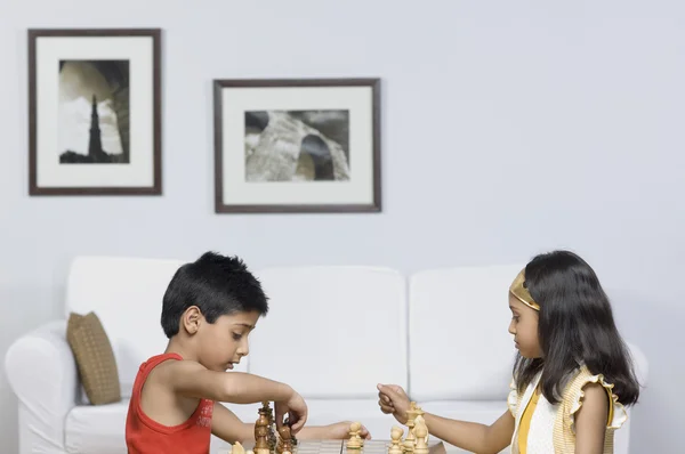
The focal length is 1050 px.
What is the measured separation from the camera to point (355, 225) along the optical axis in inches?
190

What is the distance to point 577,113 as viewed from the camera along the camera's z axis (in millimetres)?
4781

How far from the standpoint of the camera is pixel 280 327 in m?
4.48

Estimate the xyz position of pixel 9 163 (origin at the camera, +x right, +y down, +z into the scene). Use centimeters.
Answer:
(-153, -29, 485)

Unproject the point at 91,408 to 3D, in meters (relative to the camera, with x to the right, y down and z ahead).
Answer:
(-0.96, 0.70, 4.03)

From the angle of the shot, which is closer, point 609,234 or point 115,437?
point 115,437

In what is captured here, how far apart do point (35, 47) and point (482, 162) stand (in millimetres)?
2104

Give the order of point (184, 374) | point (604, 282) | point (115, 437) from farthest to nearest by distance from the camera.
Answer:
point (604, 282), point (115, 437), point (184, 374)

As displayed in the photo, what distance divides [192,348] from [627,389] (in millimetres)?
946

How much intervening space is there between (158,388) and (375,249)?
8.80 feet

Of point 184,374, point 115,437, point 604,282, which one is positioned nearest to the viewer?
point 184,374

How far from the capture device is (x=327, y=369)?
14.5ft

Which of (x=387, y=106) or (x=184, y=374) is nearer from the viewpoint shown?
(x=184, y=374)

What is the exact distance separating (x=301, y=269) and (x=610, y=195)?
1.45 m

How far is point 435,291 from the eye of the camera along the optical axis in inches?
178

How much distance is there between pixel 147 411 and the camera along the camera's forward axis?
2209 millimetres

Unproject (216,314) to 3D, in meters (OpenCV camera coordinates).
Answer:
(-0.27, 0.19, 2.25)

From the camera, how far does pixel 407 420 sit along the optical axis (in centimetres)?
265

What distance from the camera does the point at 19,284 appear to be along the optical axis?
485 centimetres

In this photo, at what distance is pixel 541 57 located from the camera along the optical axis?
4.78 m

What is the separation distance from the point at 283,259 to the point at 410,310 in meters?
0.67

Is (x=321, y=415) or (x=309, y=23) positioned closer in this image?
(x=321, y=415)

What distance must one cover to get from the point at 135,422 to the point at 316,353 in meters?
2.23
